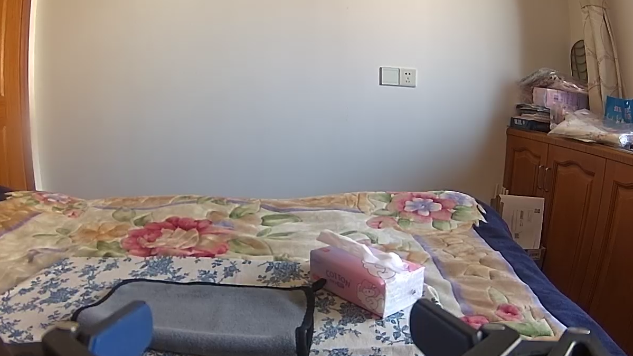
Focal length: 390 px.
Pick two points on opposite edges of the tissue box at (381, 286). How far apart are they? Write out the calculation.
True size ~ 17.5 cm
Opposite edges: (310, 272), (422, 295)
Apparent size = sqrt((422 - 310)**2 + (295 - 272)**2) = 114 px
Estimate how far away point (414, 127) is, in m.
1.753
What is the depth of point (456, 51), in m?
1.634
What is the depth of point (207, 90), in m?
1.777
